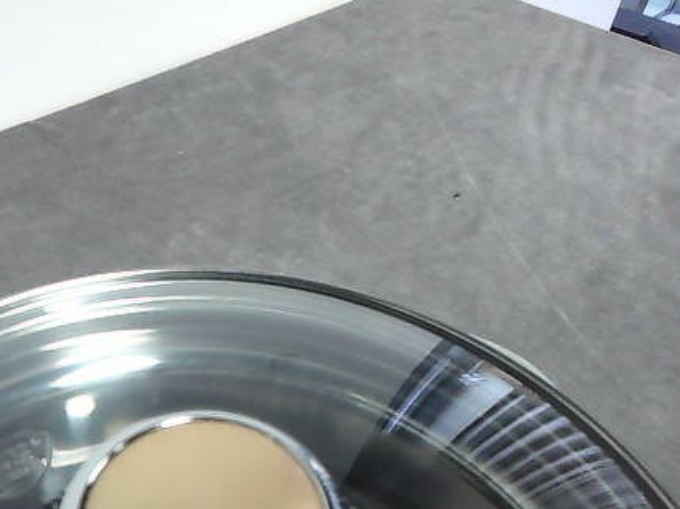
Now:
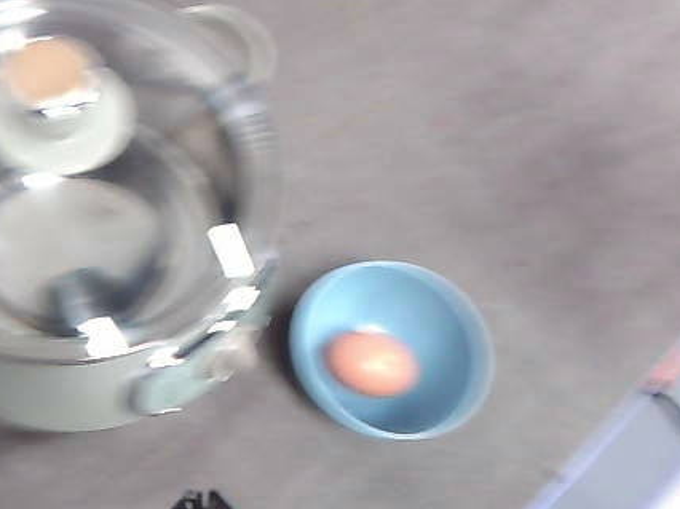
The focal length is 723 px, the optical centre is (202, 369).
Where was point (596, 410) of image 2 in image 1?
out of view
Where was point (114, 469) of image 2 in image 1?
out of view
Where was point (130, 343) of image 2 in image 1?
out of view
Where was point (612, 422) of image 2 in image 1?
out of view
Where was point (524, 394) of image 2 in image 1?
out of view
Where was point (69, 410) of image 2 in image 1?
out of view
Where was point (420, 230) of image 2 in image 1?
out of view
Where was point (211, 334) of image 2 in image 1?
out of view
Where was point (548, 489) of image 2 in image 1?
out of view
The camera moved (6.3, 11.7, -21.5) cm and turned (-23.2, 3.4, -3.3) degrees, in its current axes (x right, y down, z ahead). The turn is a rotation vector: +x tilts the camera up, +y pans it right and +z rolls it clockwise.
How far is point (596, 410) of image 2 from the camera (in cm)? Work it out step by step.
In image 1: out of view, so can't triangulate
Estimated depth ≈ 51.1 cm
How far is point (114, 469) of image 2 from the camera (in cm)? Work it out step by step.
In image 1: out of view, so can't triangulate
Estimated depth ≈ 46.7 cm
